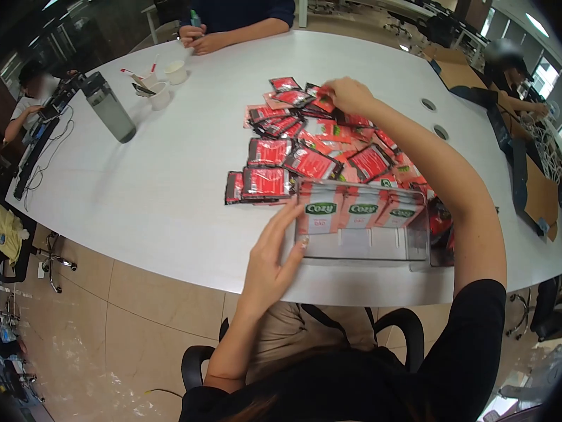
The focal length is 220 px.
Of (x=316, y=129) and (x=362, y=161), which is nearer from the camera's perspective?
(x=362, y=161)

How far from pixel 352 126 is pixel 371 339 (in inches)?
20.57

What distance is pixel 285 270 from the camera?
0.843 feet

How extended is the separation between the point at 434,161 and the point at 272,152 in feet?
0.900

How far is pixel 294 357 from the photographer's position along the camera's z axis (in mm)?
380

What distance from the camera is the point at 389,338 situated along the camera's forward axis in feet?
2.896

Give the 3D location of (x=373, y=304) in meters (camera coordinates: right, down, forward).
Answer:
(0.149, 0.148, 0.299)

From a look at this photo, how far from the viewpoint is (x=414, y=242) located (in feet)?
1.090

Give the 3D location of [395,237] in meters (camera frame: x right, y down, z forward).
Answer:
(0.202, 0.047, 0.339)

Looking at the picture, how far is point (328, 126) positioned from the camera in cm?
42.5

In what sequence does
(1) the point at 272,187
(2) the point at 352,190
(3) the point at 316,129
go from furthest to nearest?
(3) the point at 316,129, (1) the point at 272,187, (2) the point at 352,190

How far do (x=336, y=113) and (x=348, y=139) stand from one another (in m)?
0.076

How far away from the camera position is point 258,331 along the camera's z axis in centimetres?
40.7

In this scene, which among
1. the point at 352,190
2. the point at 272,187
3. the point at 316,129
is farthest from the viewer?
the point at 316,129

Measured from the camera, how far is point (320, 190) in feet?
0.972

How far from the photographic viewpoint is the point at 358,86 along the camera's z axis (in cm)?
32.1

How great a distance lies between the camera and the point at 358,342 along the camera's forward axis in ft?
1.359

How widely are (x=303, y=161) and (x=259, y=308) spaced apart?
25.0 cm

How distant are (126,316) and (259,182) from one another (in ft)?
3.996

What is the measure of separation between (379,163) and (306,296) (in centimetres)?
27.5

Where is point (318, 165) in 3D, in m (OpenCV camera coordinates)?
(0.067, -0.079, 0.368)

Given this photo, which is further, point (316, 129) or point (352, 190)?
point (316, 129)
